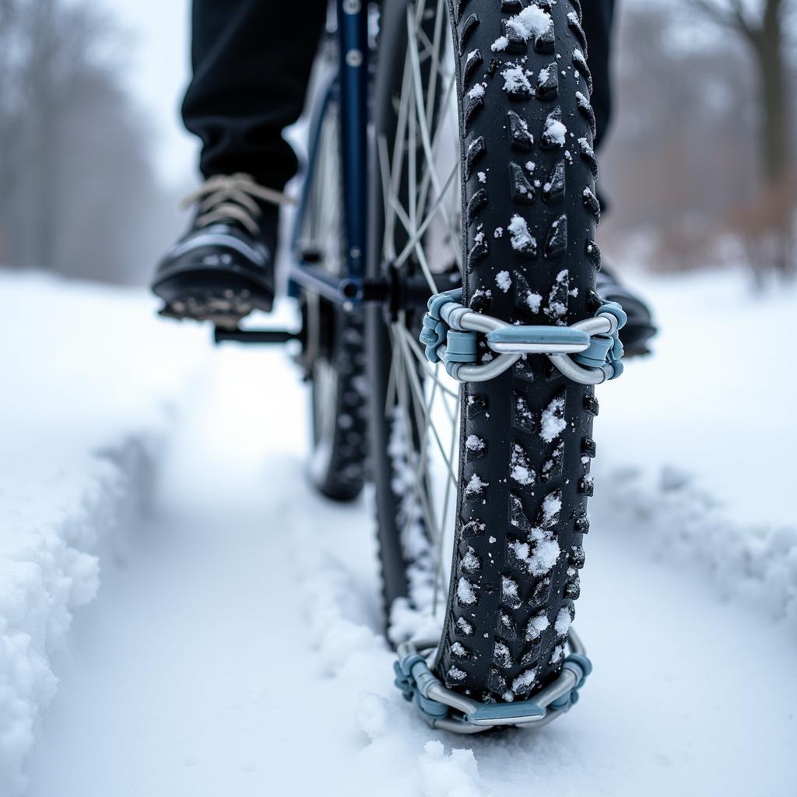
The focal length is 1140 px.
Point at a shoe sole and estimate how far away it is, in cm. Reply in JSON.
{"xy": [211, 298], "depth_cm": 111.6}
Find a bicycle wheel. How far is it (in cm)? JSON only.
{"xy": [332, 325], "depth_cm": 135.8}
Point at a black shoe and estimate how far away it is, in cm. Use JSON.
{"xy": [223, 254], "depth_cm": 109.8}
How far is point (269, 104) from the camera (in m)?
1.202
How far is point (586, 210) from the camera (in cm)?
76.9
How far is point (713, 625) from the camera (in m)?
1.024
